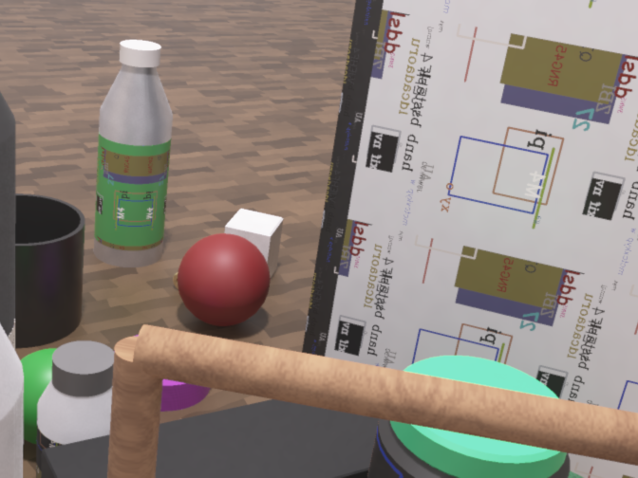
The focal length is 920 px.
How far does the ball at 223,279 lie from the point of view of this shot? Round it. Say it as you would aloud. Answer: sixty-three centimetres
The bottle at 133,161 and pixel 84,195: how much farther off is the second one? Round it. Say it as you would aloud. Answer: fifteen centimetres
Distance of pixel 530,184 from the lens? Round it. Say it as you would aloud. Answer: forty-eight centimetres
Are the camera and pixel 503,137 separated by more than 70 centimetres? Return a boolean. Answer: false
